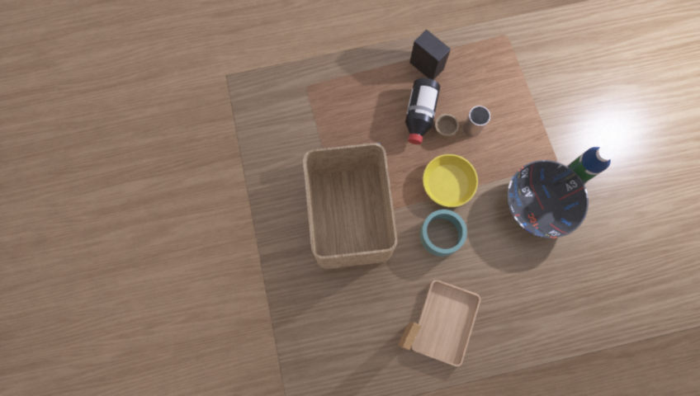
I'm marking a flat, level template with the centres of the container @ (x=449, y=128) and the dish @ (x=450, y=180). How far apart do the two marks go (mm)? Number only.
129
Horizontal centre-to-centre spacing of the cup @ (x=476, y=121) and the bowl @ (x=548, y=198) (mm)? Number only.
227
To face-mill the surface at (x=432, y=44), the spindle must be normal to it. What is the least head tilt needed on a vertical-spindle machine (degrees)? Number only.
0
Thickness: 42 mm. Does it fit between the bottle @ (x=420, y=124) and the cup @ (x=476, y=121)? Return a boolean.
True
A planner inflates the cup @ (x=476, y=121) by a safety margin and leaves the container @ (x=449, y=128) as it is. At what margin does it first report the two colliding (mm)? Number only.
15
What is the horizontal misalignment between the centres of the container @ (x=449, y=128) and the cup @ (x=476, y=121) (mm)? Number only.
64
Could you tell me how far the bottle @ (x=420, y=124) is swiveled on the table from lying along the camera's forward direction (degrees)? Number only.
14
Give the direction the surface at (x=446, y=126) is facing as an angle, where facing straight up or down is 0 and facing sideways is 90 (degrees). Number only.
0
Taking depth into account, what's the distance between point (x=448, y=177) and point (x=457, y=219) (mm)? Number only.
114
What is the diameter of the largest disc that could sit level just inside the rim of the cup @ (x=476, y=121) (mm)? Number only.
43
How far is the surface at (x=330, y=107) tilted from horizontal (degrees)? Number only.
0
